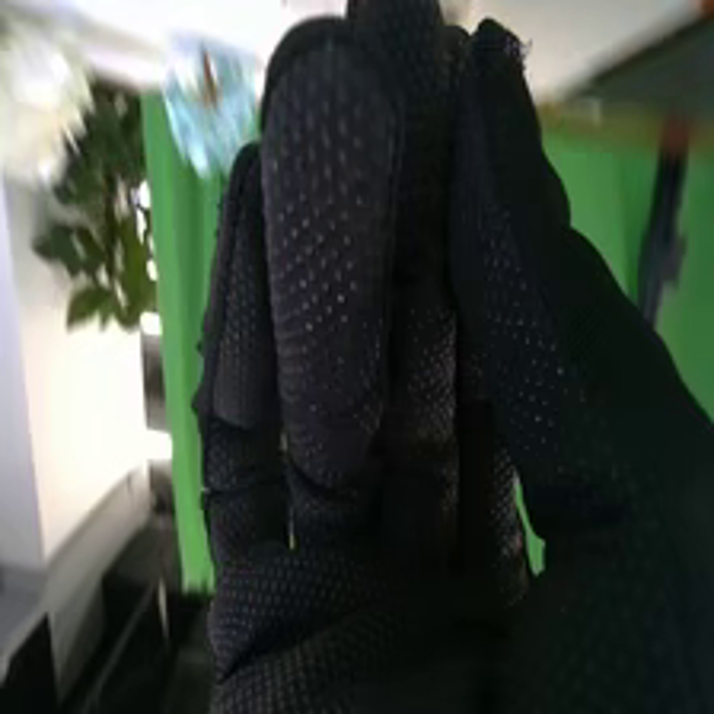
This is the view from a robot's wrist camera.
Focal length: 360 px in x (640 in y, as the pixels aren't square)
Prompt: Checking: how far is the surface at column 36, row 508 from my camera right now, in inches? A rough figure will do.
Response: roughly 103 inches

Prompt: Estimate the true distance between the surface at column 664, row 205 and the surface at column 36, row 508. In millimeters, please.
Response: roughly 3567 millimeters

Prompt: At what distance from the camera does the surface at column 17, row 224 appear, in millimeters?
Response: roughly 2325 millimeters

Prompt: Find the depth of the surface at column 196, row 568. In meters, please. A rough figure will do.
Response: roughly 1.45 meters

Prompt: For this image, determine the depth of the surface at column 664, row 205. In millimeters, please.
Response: roughly 333 millimeters

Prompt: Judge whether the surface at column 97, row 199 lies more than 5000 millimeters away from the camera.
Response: no

